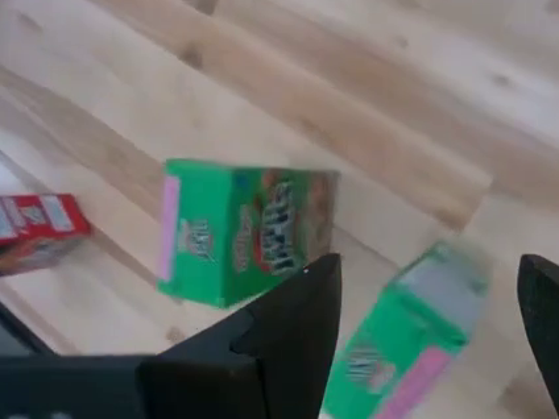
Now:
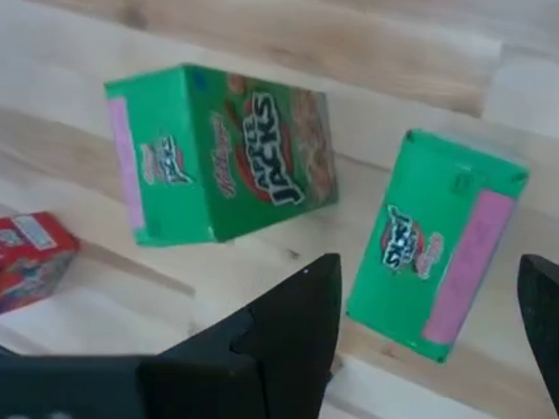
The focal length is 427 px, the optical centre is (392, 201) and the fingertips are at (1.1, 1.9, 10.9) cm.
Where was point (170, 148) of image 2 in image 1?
[205, 230]
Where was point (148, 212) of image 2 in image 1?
[175, 272]
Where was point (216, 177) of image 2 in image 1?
[234, 257]
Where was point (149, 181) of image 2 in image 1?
[182, 249]
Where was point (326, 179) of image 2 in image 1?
[321, 248]
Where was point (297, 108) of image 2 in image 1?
[312, 191]
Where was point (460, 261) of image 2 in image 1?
[402, 388]
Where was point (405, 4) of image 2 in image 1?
[423, 123]
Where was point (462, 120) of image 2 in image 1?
[444, 230]
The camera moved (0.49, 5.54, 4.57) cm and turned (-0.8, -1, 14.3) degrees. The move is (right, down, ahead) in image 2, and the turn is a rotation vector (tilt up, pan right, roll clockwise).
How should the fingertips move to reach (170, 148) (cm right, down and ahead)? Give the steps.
In image 1: (205, 230)
Lens distortion: small
With the camera's turn undone = (205, 230) rotated by (0.8, 1, -14.3) degrees = (226, 268)
Parallax in y = 268 − 148 = 120 px
Pixels from centre = 268 − 201 = 67 px
Depth = (focal length × move down − pixels from centre × move ahead) ÷ parallax = (427 × 5.54 − 67 × 4.57) ÷ 120 = (2365.58 − 306.19) ÷ 120 = 2059.39 ÷ 120 = 17.2 cm
Right of the camera = (x − centre x) × depth ÷ focal length = (170 − 392) × 17.2 ÷ 427 = -8.9 cm
Down from the camera = (y − centre y) × depth ÷ focal length = (148 − 201) × 17.2 ÷ 427 = -2.1 cm
From the fingertips = (right, down, depth) − fingertips = (-8.9, -2.1, 17.2) − (1.1, 1.9, 10.9) = (-10.0, -4.0, 6.3) cm
If I closed now, would that point be between the fingertips? no
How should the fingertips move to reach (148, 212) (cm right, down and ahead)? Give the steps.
In image 1: (175, 272)
Lens distortion: small
With the camera's turn undone = (175, 272) rotated by (0.8, 1, -14.3) degrees = (208, 315)
Parallax in y = 315 − 212 = 103 px
Pixels from centre = 315 − 201 = 114 px
Depth = (focal length × move down − pixels from centre × move ahead) ÷ parallax = (427 × 5.54 − 114 × 4.57) ÷ 103 = (2365.58 − 520.98) ÷ 103 = 1844.6 ÷ 103 = 17.9 cm
Right of the camera = (x − centre x) × depth ÷ focal length = (148 − 392) × 17.9 ÷ 427 = -10.2 cm
Down from the camera = (y − centre y) × depth ÷ focal length = (212 − 201) × 17.9 ÷ 427 = 0.5 cm
From the fingertips = (right, down, depth) − fingertips = (-10.2, 0.5, 17.9) − (1.1, 1.9, 10.9) = (-11.3, -1.4, 7.0) cm
If I closed now, would that point be between the fingertips? no
